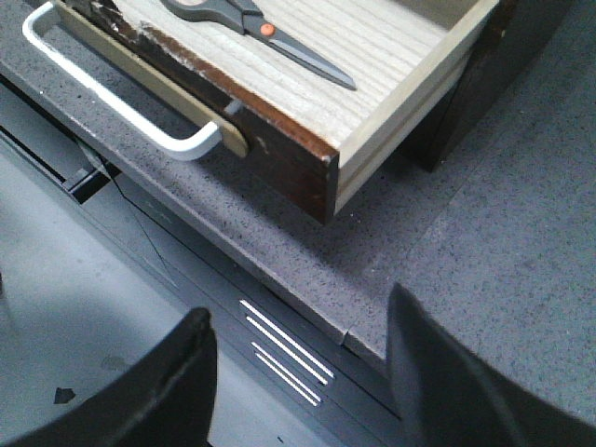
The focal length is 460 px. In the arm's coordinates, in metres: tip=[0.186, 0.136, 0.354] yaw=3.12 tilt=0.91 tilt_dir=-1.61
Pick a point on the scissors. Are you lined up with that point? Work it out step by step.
Scissors: pixel (240, 16)
Where the gripper would land if lowered straight down: (299, 439)
Error right in the picture ≈ -0.041 m
Error up in the picture ≈ 0.269 m
Picture right, in the arm's axes = (cos(yaw), sin(yaw)) = (cos(3.12), sin(3.12)) = (-1.000, 0.022)
Picture up, in the arm's axes = (-sin(yaw), cos(yaw)) = (-0.022, -1.000)
Move = error right × picture right + error up × picture up = -0.041 × (-1.000, 0.022) + 0.269 × (-0.022, -1.000) = (0.035, -0.270) m
Target = tip + move = (0.186, 0.136) + (0.035, -0.270) = (0.221, -0.134) m
Distance to move = √(0.035² + (-0.270)²) = 0.272 m
Lined up (within 0.02 m)? 0.272 ≥ 0.02, so no
